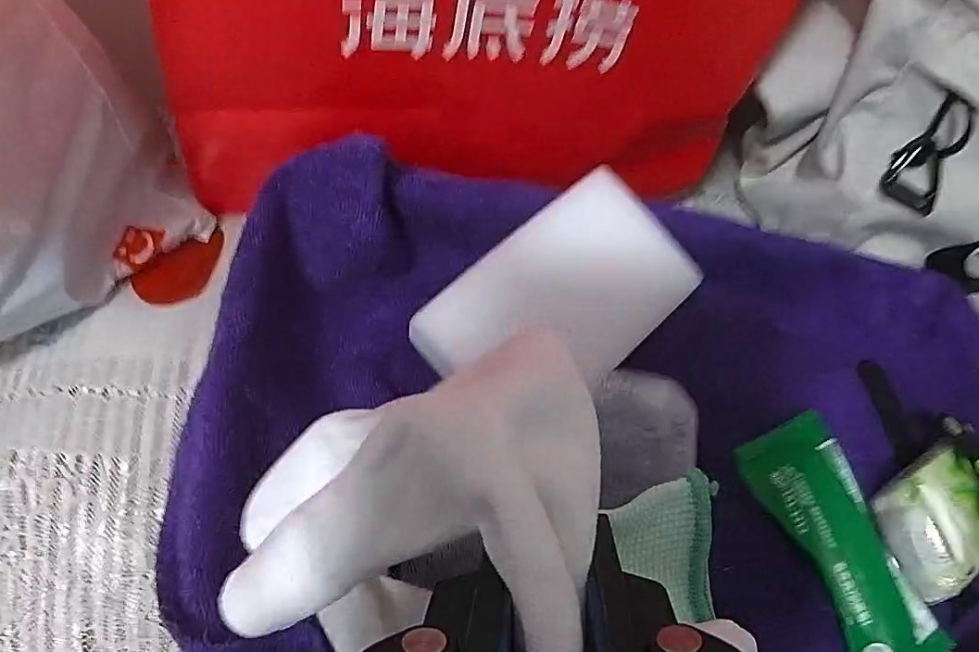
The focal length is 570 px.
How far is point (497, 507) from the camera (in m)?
0.092
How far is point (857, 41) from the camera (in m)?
0.190
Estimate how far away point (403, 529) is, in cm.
9.1
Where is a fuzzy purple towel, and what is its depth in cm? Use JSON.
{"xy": [813, 337], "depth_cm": 24.4}
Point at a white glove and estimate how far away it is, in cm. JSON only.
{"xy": [461, 485], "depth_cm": 9.2}
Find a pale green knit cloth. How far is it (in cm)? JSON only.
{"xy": [670, 532], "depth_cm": 13.8}
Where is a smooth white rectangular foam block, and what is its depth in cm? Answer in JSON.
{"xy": [563, 282], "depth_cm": 15.9}
